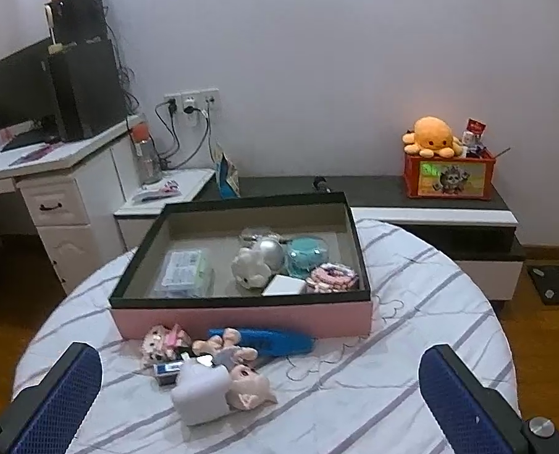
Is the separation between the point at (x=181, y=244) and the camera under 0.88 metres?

Yes.

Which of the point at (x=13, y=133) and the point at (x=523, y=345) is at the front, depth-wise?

The point at (x=523, y=345) is closer.

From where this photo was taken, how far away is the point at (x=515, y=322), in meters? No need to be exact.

Depth: 1.2 metres.

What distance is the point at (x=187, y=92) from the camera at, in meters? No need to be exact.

That's 1.5 metres.

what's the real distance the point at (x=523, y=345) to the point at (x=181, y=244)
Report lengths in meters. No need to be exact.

Straight line: 1.2 metres.

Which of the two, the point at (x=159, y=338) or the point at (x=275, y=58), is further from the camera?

Farther: the point at (x=275, y=58)

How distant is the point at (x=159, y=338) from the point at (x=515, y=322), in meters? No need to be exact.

My estimate is 1.4 metres.

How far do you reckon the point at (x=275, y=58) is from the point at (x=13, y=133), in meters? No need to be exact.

Approximately 1.5 metres.

